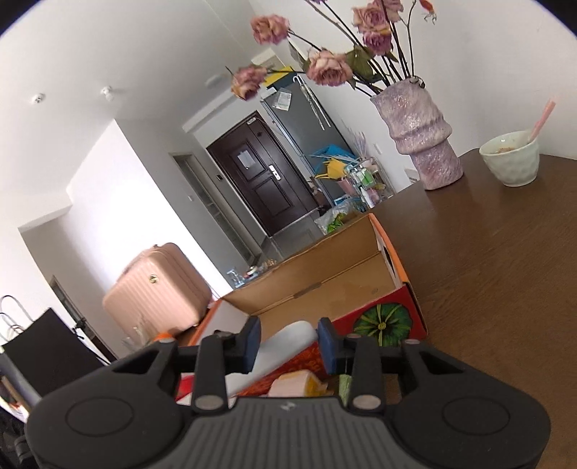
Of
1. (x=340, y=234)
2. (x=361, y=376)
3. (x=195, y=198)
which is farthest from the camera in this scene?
(x=195, y=198)

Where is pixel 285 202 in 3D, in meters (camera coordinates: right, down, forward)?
(-0.078, -1.077, 4.902)

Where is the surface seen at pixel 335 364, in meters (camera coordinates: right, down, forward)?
(0.017, 0.038, 0.092)

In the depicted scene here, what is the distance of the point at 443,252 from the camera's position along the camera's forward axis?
12.86 inches

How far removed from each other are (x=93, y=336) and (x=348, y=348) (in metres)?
4.903

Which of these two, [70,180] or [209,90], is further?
[209,90]

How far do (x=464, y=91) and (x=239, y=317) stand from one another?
0.751m

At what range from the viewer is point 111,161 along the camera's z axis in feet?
8.379

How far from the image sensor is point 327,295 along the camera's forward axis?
42.7 cm

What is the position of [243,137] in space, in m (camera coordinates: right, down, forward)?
(-0.848, -2.258, 4.498)

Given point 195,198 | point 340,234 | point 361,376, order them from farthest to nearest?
point 195,198 > point 340,234 > point 361,376

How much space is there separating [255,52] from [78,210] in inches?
128.42

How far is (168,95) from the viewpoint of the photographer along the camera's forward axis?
109.22 inches

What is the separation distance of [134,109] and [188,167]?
4.615ft

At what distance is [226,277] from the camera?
3133 millimetres

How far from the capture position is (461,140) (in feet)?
2.082

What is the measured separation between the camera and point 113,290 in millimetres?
665

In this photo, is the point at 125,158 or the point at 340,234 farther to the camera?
the point at 125,158

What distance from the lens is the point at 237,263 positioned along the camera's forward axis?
3610 mm

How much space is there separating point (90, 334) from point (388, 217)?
481.8 centimetres

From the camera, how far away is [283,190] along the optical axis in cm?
482.1

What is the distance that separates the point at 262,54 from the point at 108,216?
118.30 inches

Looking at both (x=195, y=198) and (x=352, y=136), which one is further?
(x=195, y=198)
